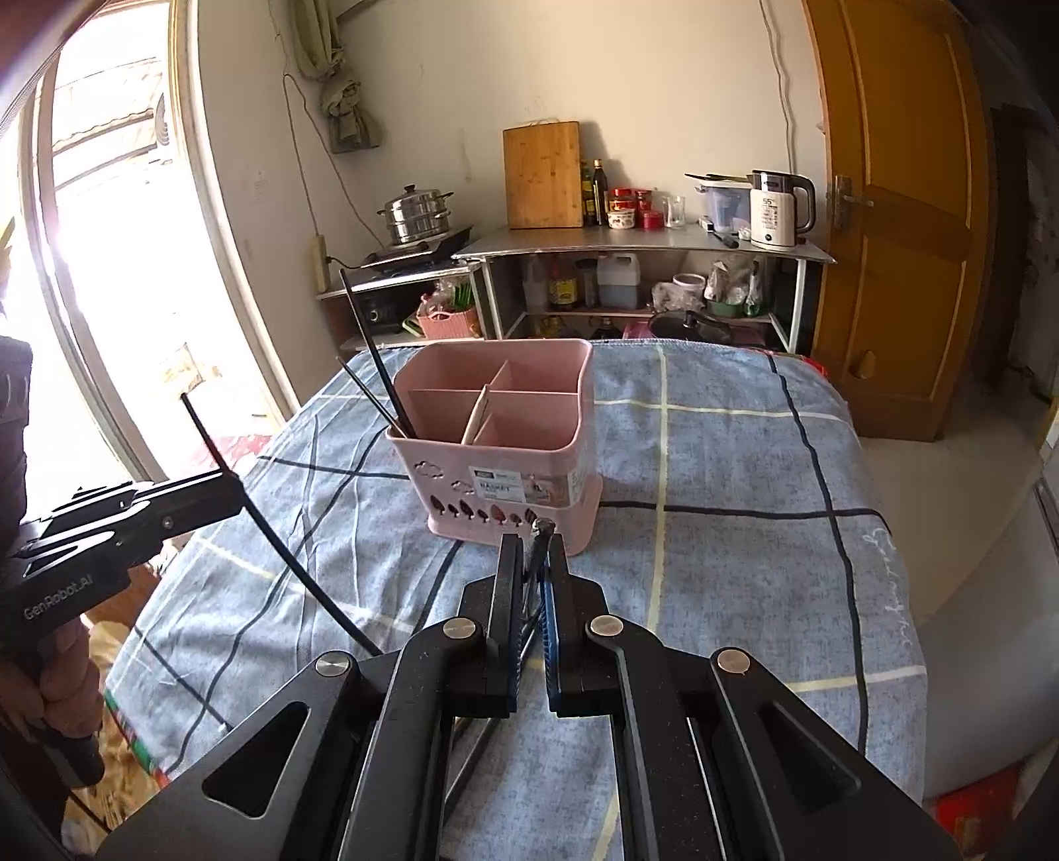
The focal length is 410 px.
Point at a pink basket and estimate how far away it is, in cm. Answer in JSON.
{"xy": [527, 464], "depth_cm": 26.8}
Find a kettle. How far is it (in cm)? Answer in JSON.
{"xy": [774, 204], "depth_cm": 83.6}
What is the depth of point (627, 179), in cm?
128.5
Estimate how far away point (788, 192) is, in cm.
80.1
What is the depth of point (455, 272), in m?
1.22
